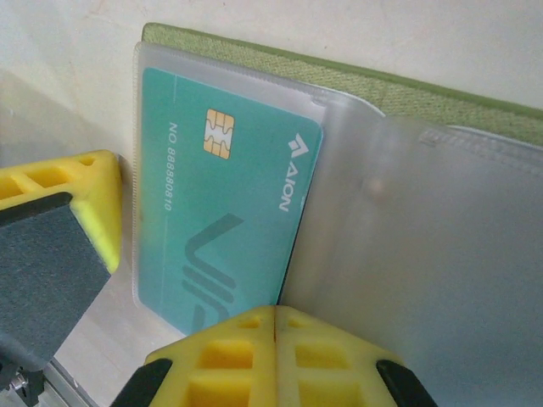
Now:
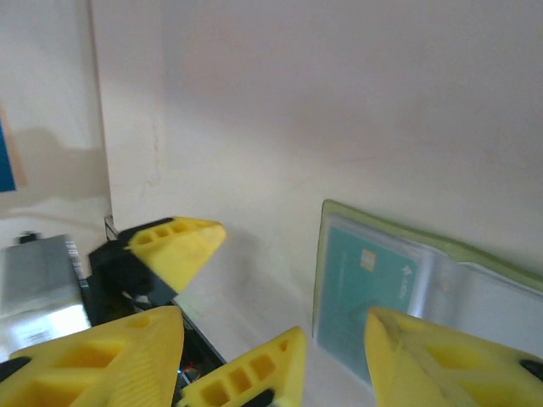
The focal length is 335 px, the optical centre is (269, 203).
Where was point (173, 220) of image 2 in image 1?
out of view
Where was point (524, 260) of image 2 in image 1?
out of view
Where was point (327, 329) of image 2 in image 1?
[153, 276]
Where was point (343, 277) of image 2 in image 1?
[174, 177]
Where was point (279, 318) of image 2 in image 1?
hidden
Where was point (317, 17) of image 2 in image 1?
out of view
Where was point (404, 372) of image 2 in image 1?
on the gripper
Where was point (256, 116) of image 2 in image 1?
out of view
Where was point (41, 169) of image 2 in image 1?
out of view
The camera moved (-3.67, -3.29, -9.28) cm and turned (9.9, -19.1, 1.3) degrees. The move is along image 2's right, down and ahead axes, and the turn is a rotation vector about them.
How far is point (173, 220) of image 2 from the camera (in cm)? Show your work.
Same point in image 1: out of view, so can't triangulate
Depth: about 23.8 cm
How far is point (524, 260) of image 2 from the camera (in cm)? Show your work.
Same point in image 1: out of view, so can't triangulate
Depth: about 13.3 cm
